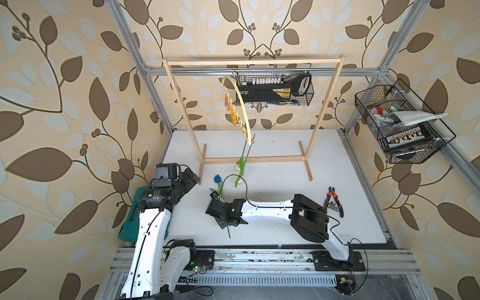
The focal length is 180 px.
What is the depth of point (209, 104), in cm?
110.8
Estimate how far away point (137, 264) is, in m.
0.399
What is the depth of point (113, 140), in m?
0.757
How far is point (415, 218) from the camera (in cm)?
76.3
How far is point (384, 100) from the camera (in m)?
0.768
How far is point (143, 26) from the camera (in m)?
0.800
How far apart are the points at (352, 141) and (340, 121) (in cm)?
16.3
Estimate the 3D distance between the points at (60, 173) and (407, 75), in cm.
133.6
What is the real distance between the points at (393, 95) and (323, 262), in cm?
78.0
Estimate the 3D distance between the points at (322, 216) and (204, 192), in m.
0.480
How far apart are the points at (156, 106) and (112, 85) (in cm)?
33.9
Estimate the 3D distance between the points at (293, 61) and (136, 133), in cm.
79.0
